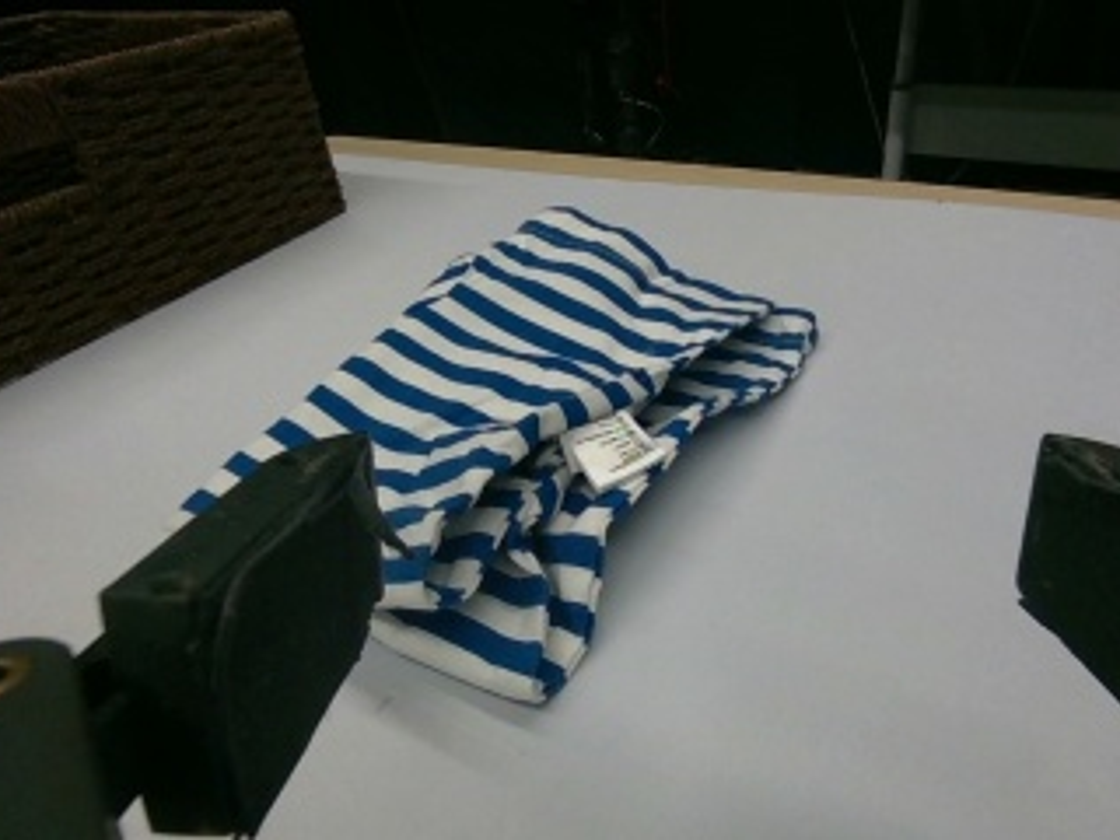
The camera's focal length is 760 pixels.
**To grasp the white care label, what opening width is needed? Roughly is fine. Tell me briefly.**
About 24 mm.

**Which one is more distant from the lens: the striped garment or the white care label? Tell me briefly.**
the striped garment

